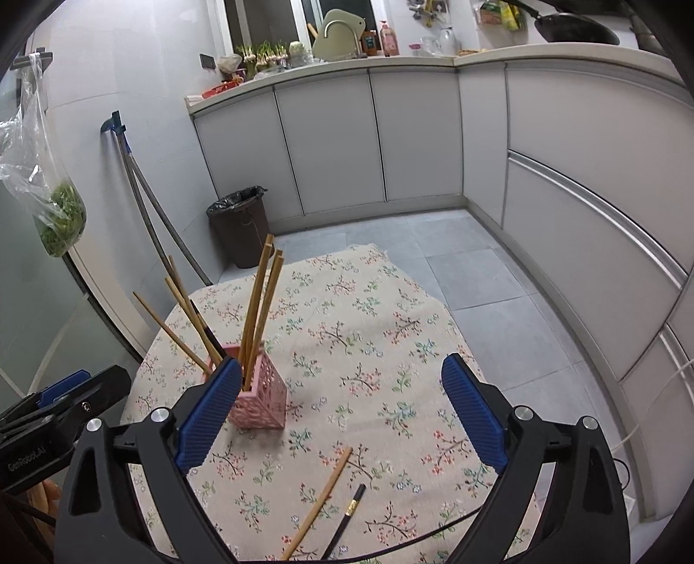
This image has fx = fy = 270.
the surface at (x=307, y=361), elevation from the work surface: 0.0 cm
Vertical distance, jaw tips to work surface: 21.2 cm
